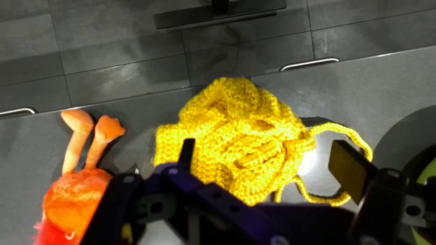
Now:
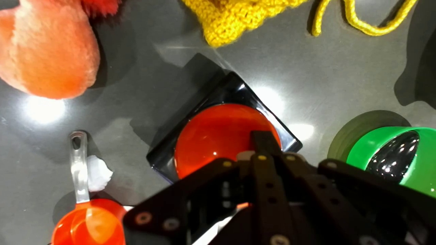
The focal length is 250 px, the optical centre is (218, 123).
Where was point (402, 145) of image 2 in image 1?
out of view
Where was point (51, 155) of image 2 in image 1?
out of view
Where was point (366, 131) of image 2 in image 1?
out of view
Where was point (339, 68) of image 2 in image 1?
hidden
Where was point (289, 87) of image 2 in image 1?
out of view
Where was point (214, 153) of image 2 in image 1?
out of view
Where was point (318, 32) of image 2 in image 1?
hidden
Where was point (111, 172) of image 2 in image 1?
out of view
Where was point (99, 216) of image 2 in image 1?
out of view
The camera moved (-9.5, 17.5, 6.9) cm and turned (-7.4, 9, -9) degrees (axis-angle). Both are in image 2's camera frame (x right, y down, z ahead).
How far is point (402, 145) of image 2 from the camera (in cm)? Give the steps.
Same point in image 1: out of view, so can't triangulate
Depth by eye ≈ 28.9 cm
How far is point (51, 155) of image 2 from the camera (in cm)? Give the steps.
Same point in image 1: out of view, so can't triangulate
Depth by eye ≈ 28.1 cm
